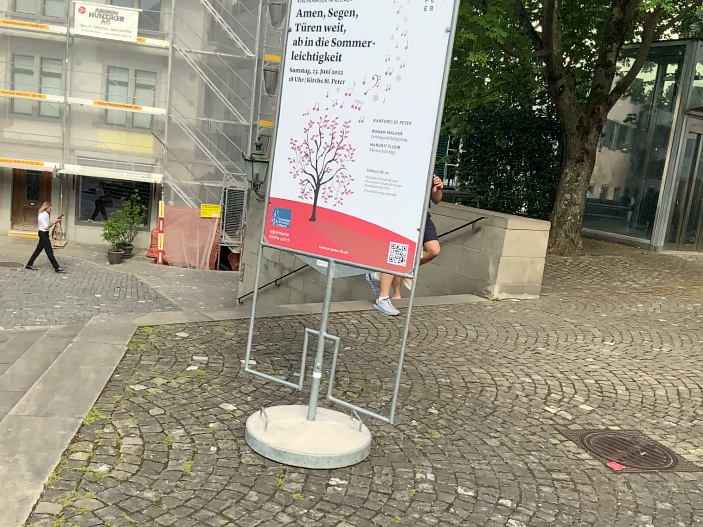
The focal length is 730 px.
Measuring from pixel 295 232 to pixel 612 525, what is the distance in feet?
6.45

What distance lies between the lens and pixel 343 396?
4200 millimetres

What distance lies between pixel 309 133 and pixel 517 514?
201cm

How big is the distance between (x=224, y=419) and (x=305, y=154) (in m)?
1.40

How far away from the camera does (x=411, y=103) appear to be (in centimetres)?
327

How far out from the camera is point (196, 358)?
177 inches

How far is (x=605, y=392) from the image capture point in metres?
4.83

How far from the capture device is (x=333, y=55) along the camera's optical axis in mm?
3512

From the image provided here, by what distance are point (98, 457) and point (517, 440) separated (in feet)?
7.03

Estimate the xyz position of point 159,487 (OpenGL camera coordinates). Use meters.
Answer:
(-0.77, -0.90, -2.88)

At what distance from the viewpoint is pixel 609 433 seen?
4.17 metres

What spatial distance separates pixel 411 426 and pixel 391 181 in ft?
4.51

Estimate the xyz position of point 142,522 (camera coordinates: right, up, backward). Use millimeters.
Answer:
(-758, -938, -2616)

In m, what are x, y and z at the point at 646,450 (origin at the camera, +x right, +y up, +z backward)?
(1.62, -1.02, -3.99)

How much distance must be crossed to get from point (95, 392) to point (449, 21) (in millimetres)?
2478

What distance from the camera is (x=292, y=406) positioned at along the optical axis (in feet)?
12.5

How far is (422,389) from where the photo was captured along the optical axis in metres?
4.53

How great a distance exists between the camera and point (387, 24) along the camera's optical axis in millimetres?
3329
